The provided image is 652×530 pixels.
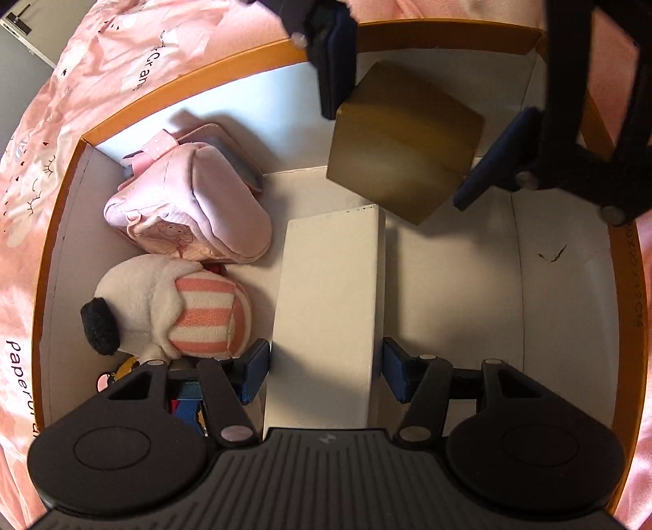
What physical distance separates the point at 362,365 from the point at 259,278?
0.292 feet

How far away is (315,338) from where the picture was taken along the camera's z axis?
0.429 feet

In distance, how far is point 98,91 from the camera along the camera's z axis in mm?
326

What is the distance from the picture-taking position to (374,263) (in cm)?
13.3

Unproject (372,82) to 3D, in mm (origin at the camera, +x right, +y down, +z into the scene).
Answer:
(21, -89, 121)

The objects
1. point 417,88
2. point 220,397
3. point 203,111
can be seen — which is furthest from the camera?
point 203,111

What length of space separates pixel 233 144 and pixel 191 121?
0.03 m

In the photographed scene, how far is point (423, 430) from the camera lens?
61mm

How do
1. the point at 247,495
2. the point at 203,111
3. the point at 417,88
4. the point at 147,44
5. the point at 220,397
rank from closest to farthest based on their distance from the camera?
the point at 247,495 → the point at 220,397 → the point at 417,88 → the point at 203,111 → the point at 147,44

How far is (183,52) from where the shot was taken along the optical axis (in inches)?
10.47

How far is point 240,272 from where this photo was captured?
0.18 m

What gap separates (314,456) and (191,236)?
134mm

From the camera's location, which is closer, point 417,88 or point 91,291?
point 417,88

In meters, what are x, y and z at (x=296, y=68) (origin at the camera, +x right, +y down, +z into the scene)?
(-0.015, -0.100, 0.124)

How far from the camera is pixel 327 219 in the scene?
0.15 metres

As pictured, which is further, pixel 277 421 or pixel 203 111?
pixel 203 111

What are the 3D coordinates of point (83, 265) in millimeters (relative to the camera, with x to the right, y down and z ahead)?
(-159, -5, 151)

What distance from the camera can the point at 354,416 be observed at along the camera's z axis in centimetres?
11.5

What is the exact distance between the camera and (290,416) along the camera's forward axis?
0.12 meters

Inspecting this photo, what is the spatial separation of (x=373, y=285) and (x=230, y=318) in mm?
70

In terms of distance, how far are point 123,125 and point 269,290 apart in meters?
0.15

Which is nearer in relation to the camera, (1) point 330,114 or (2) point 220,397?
(2) point 220,397

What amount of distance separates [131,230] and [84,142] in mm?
87
